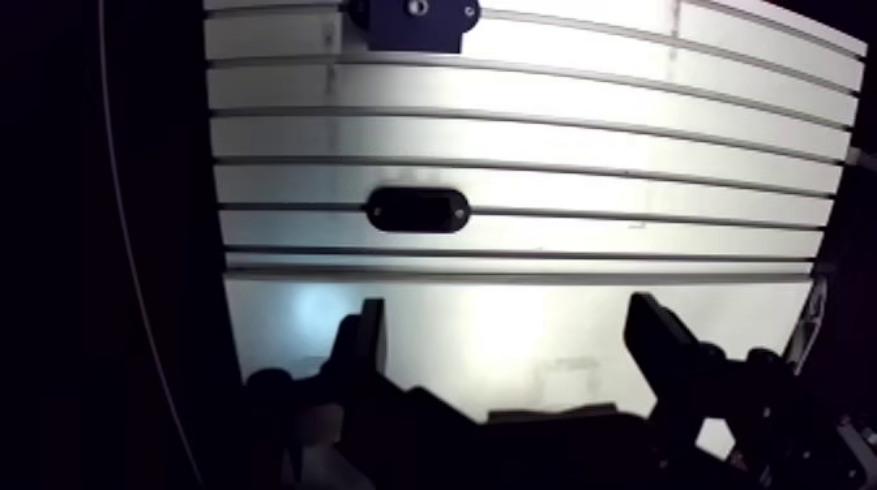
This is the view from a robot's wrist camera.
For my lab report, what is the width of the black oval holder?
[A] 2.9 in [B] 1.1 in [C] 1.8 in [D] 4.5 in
C
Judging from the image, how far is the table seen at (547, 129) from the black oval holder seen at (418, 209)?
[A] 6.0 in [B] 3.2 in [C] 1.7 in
A
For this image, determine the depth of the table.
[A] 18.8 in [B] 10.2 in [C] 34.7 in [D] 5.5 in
A
